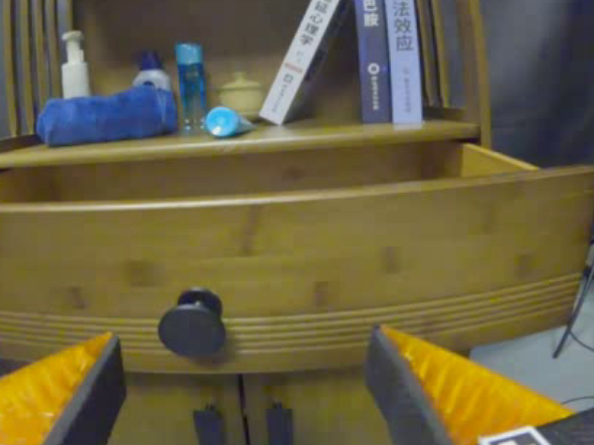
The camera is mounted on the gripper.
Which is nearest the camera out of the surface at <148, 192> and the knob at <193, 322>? The knob at <193, 322>
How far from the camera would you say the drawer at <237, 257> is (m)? ~0.286m
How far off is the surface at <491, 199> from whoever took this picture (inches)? ~11.3in
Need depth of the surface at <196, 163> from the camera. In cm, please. ~50.8cm
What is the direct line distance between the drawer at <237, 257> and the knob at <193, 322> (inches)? ~2.1in
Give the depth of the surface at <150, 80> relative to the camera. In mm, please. ~688mm
